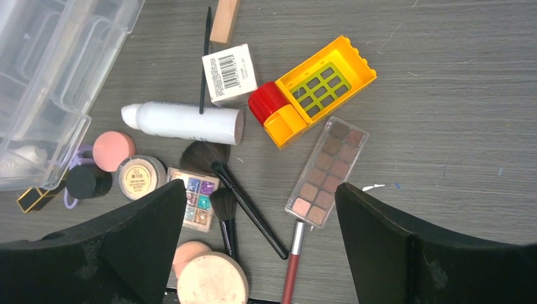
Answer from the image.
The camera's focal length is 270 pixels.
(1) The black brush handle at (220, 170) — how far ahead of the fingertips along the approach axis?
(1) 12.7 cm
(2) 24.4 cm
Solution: 1
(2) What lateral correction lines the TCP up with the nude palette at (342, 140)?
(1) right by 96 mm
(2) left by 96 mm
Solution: 1
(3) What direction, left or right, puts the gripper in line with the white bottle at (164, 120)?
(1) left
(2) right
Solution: 1
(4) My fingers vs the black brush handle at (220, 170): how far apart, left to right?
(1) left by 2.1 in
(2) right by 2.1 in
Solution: 1
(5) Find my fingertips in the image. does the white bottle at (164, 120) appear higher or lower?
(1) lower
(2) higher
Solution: 2
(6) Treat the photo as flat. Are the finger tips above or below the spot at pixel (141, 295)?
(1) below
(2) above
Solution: 2
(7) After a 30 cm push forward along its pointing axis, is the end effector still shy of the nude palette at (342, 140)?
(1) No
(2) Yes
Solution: 1
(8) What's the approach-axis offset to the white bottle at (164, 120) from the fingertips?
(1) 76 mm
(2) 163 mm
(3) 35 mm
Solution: 2
